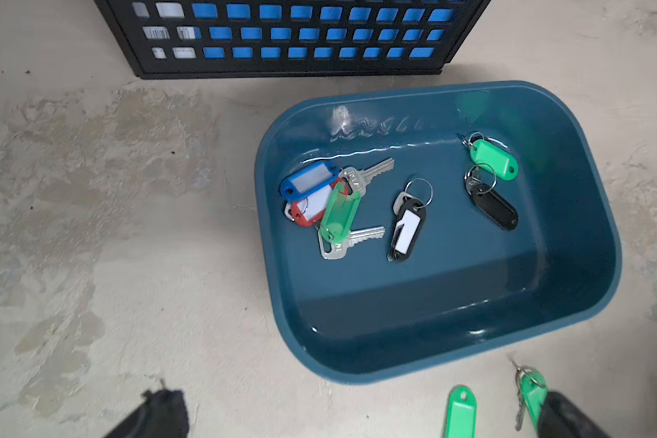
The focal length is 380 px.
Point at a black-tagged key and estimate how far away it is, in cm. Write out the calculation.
Location: (485, 196)
Edges: (466, 178), (515, 226)
Span in the image = √((515 - 466)² + (226 - 178)²) = 69 px
Real span ≈ 5.8 cm
Depth = focal length · real span / span in the image = 380 · 5.8 / 69 = 31.9 cm
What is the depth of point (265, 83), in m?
0.308
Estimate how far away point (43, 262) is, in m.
0.243
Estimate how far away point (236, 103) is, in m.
0.298
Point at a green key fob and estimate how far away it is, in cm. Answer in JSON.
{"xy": [488, 156], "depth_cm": 33.1}
